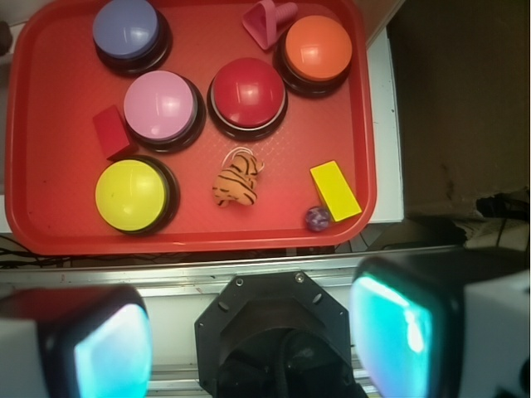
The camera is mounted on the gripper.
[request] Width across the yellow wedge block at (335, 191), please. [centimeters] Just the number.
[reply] 3.3
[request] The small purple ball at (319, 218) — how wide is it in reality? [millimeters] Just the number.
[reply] 26
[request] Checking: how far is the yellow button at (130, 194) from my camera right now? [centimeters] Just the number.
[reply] 25.7
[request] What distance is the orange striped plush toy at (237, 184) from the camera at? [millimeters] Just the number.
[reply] 257
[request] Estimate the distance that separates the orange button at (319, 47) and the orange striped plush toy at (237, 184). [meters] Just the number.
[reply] 0.162
